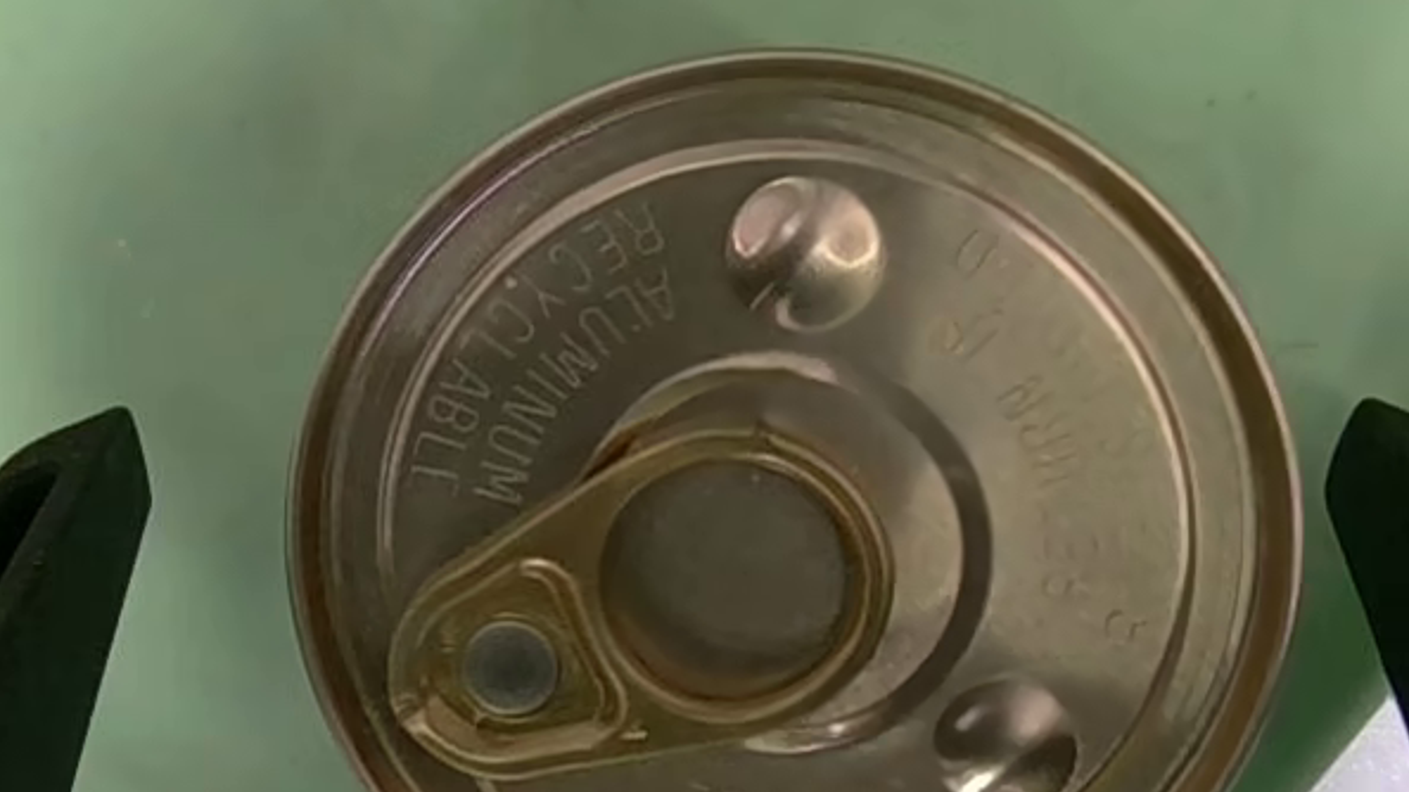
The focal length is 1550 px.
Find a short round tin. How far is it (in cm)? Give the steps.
Position in the image: (800, 499)
Edge pixels: (326, 369), (1264, 697)
Size in pixels = √((1264 − 326)² + (697 − 369)²) = 994 px
Physical size ≈ 7.3 cm
Depth = focal length × physical size ÷ size in pixels = 1550 × 7.3 ÷ 994 = 11.4 cm
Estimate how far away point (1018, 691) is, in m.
0.112
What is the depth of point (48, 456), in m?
0.117
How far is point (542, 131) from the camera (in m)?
0.106
